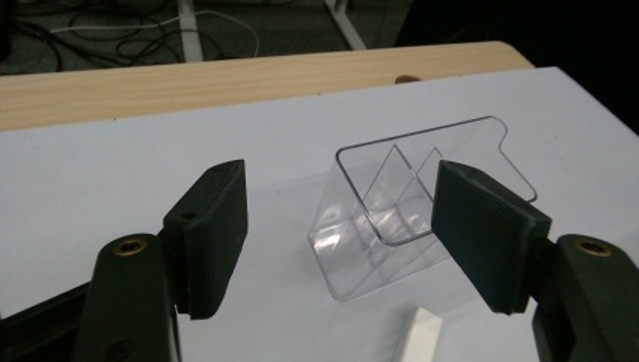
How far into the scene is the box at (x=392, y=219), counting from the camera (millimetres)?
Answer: Around 276mm.
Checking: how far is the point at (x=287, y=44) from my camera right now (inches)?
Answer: Around 56.0in.
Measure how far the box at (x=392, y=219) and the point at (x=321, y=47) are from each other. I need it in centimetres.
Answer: Around 133.5cm.
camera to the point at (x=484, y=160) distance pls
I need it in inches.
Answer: Around 9.2in.
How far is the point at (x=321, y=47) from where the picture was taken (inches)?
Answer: Around 57.3in.
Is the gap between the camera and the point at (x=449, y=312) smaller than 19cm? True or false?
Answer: False.
